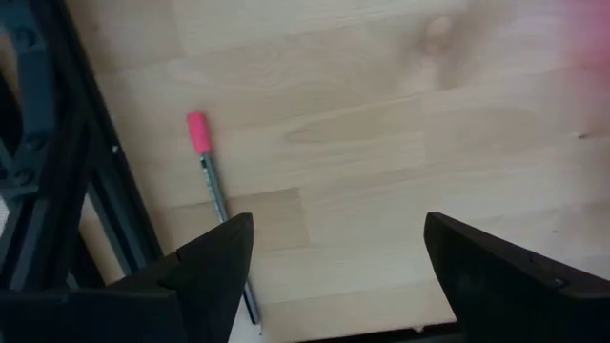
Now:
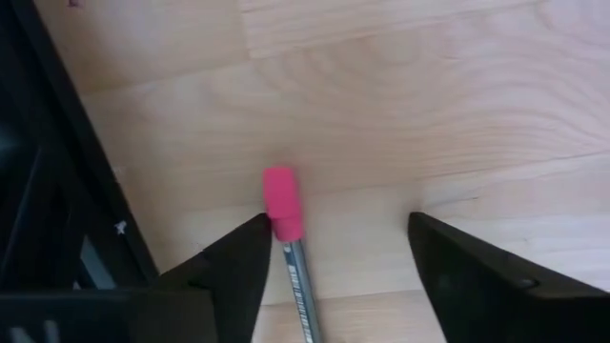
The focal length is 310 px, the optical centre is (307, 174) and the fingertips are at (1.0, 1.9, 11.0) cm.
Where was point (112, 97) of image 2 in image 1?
[113, 77]
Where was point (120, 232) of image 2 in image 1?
[114, 151]
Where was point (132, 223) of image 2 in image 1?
[120, 148]
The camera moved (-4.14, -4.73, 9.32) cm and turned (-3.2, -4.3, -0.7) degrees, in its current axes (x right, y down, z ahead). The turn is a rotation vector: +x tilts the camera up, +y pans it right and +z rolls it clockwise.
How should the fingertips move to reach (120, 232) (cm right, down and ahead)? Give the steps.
Match in image 1: (114, 151)
Lens distortion: small
Without the rotation = (114, 151) rotated by (3.2, 4.3, 0.7) degrees = (144, 133)
Shift in y = 133 − 232 = -99 px
Pixels from centre = 133 − 174 = -41 px
Depth = (focal length × move down − pixels from centre × move ahead) / shift = (310 × (-4.73) − (-41) × 9.32) / (-99) = (-1466.3 − (-382.12)) / (-99) = -1084.18 / (-99) = 11.0 cm
Right of the camera = (x − centre x) × depth / focal length = (120 − 307) × 11.0 / 310 = -6.6 cm
Down from the camera = (y − centre y) × depth / focal length = (232 − 174) × 11.0 / 310 = 2.1 cm
From the fingertips = (right, down, depth) − fingertips = (-6.6, 2.1, 11.0) − (1.0, 1.9, 11.0) = (-7.6, 0.2, 0.0) cm
Between the fingers? no
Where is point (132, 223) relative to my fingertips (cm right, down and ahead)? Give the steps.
Match in image 1: (120, 148)
Lens distortion: small
Without the rotation = (120, 148) rotated by (3.2, 4.3, 0.7) degrees = (150, 130)
Shift in y = 130 − 223 = -93 px
Pixels from centre = 130 − 174 = -44 px
Depth = (focal length × move down − pixels from centre × move ahead) / shift = (310 × (-4.73) − (-44) × 9.32) / (-93) = (-1466.3 − (-410.08)) / (-93) = -1056.22 / (-93) = 11.4 cm
Right of the camera = (x − centre x) × depth / focal length = (132 − 307) × 11.4 / 310 = -6.4 cm
Down from the camera = (y − centre y) × depth / focal length = (223 − 174) × 11.4 / 310 = 1.8 cm
From the fingertips = (right, down, depth) − fingertips = (-6.4, 1.8, 11.4) − (1.0, 1.9, 11.0) = (-7.4, -0.1, 0.4) cm
Between the fingers? no
